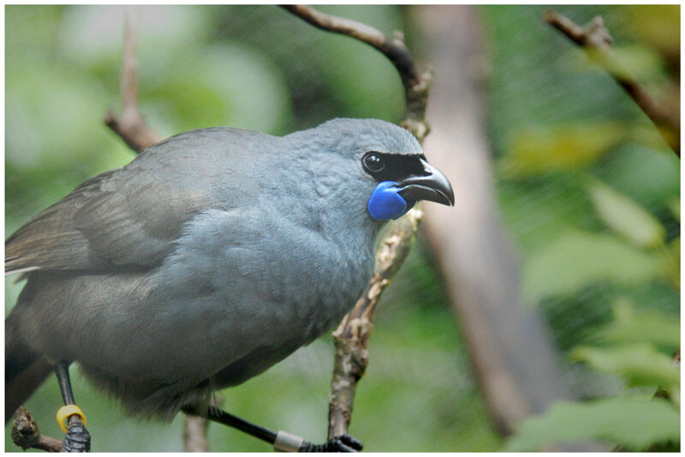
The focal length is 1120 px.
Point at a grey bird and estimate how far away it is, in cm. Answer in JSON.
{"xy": [207, 260], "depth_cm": 62.3}
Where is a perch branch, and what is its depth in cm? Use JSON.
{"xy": [364, 323], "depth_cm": 70.1}
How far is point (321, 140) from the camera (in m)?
0.635
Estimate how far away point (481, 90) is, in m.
0.889
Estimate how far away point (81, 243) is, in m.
0.656
